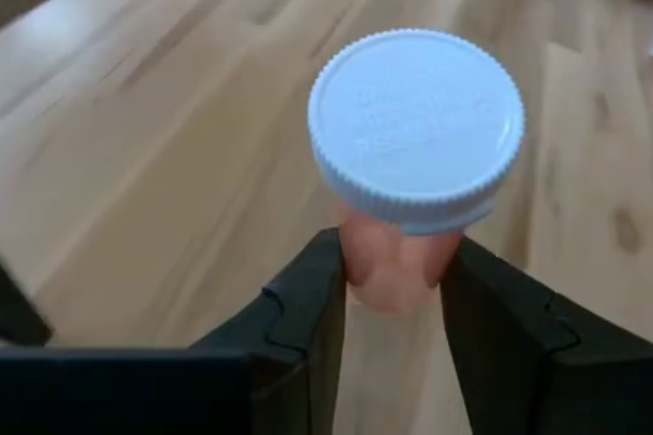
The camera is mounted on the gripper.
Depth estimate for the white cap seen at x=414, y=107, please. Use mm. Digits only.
58
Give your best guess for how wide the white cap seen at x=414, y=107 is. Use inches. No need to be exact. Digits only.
1
